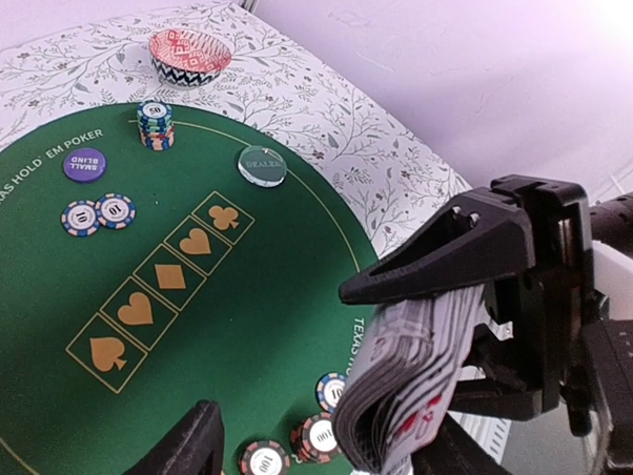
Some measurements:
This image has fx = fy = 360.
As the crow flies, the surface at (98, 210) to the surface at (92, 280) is 7.1 cm.
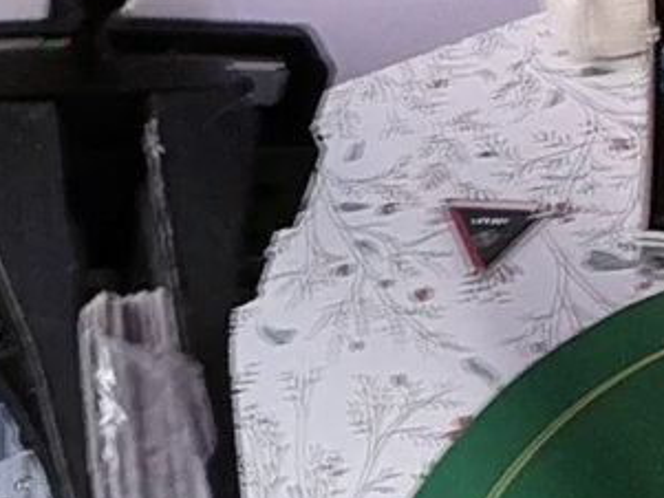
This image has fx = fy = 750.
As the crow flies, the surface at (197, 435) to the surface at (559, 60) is 53.9 cm.
